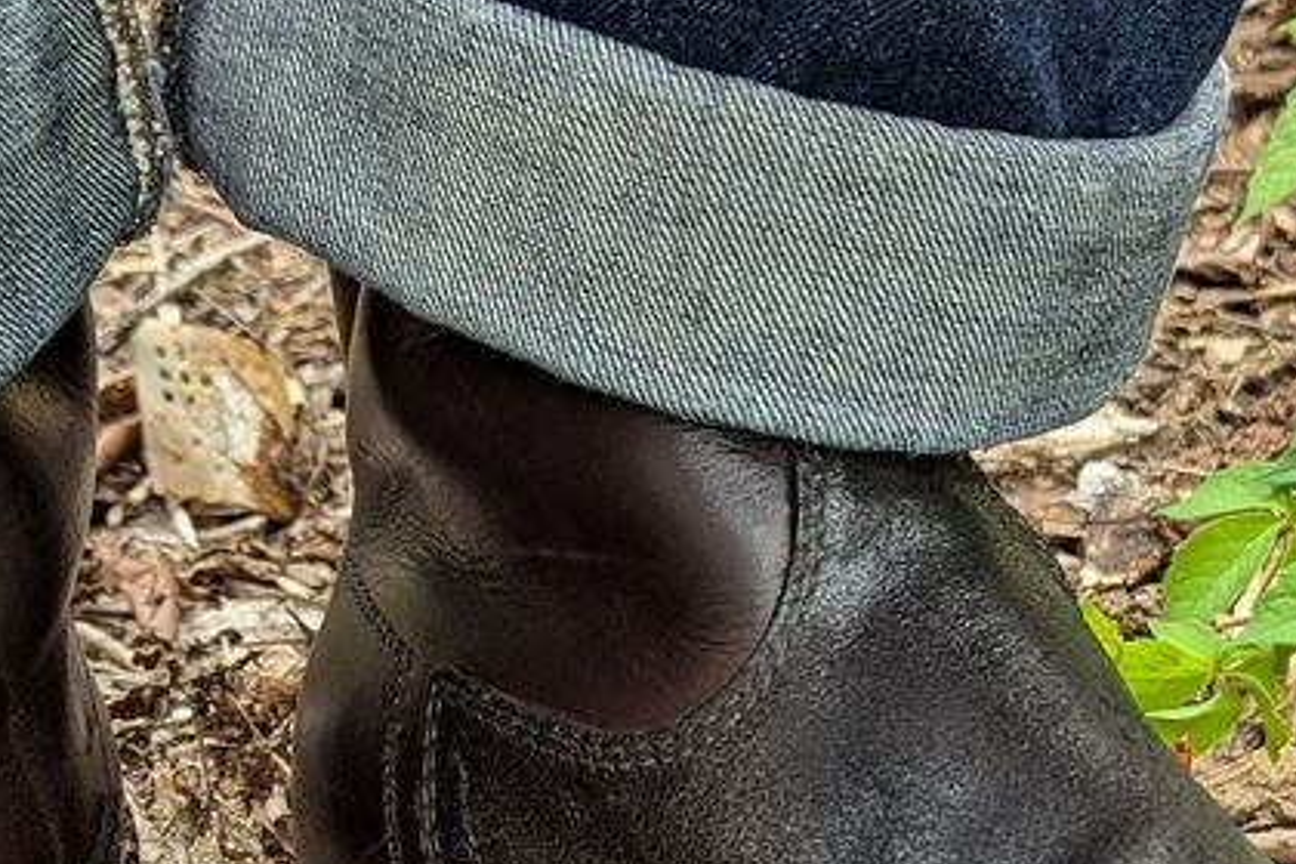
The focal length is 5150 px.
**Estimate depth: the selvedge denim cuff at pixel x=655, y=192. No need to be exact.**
79 centimeters

